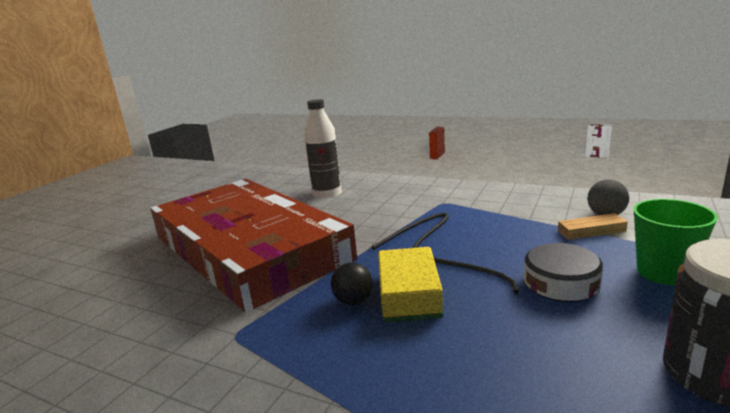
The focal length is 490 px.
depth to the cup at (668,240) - 530 millimeters
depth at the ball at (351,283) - 548 millimeters
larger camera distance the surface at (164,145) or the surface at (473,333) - The surface at (164,145)
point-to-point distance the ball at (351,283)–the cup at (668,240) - 351 millimeters
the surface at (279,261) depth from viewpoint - 593 millimeters
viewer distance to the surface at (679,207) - 579 millimeters
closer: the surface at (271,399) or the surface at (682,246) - The surface at (271,399)
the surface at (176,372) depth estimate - 493 millimeters
